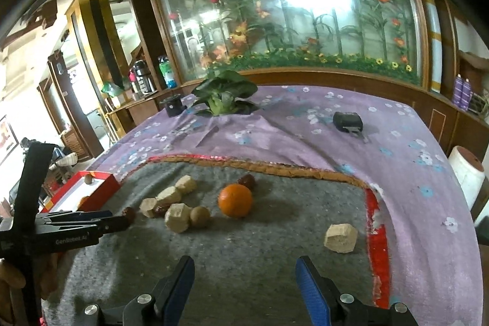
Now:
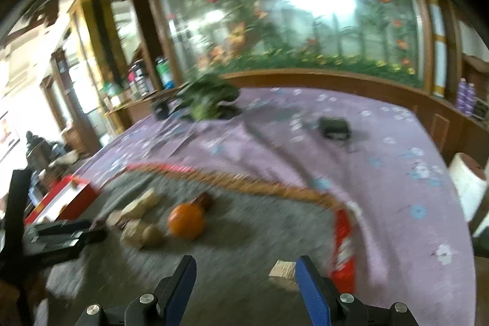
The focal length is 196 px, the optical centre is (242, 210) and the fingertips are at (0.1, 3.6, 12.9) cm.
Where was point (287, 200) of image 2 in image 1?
[323, 181]
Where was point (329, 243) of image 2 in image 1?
[363, 214]
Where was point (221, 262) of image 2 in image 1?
[274, 235]
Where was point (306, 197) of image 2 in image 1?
[338, 178]
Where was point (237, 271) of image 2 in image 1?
[290, 241]
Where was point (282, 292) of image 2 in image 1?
[335, 253]
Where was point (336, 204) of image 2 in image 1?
[363, 184]
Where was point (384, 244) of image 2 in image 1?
[404, 216]
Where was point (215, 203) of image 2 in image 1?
[257, 185]
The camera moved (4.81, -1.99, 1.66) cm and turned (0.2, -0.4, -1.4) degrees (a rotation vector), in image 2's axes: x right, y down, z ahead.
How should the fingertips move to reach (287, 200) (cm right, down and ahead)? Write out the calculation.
Same point in image 1: (323, 181)
Lens distortion: too large to triangulate
Estimated depth ≈ 19.0 cm
Right of the camera = (x - centre x) × depth / focal length = (287 - 242) × 19.0 / 196 = 4.4 cm
Down from the camera = (y - centre y) × depth / focal length = (200 - 210) × 19.0 / 196 = -1.0 cm
From the fingertips = (right, down, depth) - fingertips = (4.4, -1.0, 19.0) - (0.1, 3.6, 12.9) = (4.3, -4.6, 6.1) cm
Would closing now pinch that exact spot? no
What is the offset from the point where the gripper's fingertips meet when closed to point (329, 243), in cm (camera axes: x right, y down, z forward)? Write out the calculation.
Same point in image 1: (363, 214)
Lens distortion: too large to triangulate
Estimated depth ≈ 14.8 cm
Right of the camera ≈ 7.1 cm
Down from the camera ≈ 2.7 cm
From the fingertips = (right, down, depth) - fingertips = (7.1, 2.7, 14.8) - (0.1, 3.6, 12.9) = (7.0, -0.9, 1.9) cm
Would closing now pinch that exact spot? no
